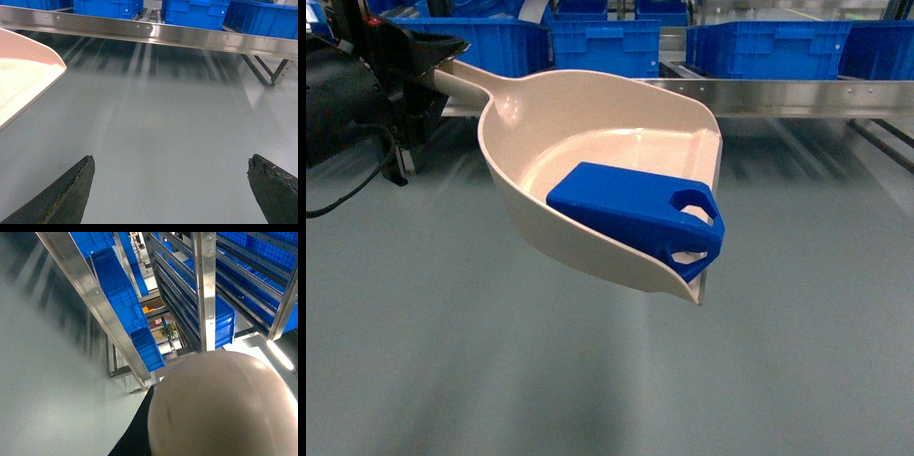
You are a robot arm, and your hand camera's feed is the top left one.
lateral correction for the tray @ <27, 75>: Left.
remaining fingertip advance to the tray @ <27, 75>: 8in.
